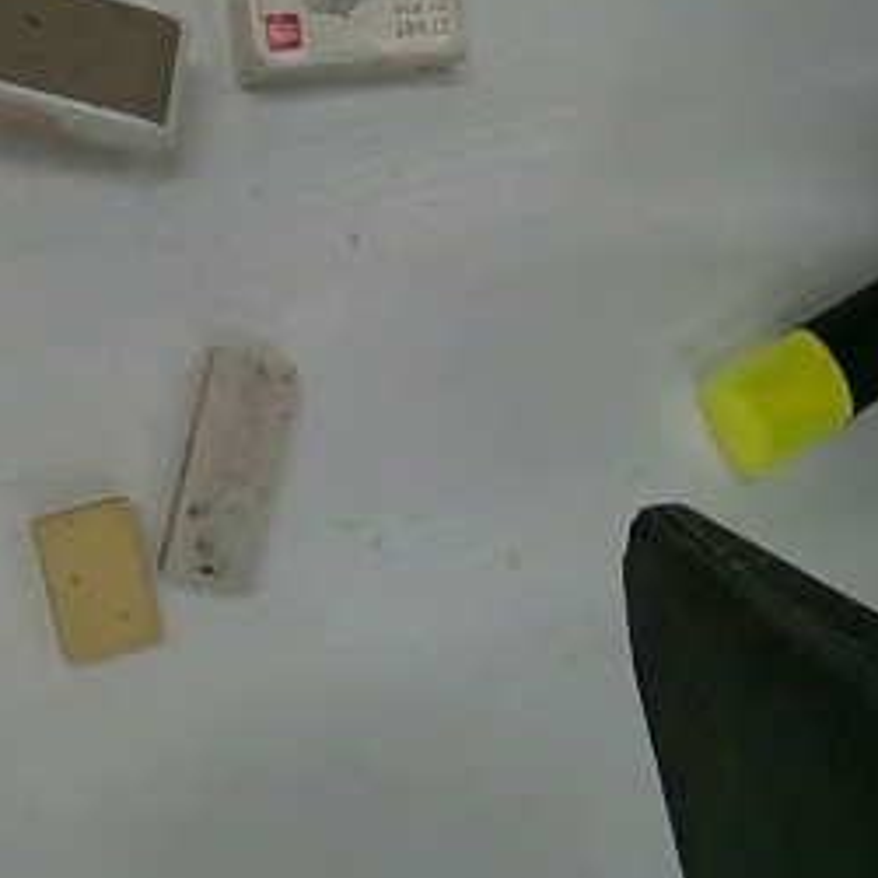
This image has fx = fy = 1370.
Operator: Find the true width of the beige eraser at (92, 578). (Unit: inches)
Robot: Around 0.9 inches across.
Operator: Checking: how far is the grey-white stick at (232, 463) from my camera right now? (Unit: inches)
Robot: I'd estimate 12.2 inches.
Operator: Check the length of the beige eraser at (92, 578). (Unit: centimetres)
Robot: Somewhere around 3.4 centimetres.
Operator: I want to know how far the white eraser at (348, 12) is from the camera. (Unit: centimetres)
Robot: Approximately 31.6 centimetres.
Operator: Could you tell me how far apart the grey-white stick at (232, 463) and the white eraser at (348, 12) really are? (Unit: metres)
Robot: Somewhere around 0.107 metres.
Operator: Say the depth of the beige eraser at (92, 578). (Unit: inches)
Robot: It's about 11.8 inches away.
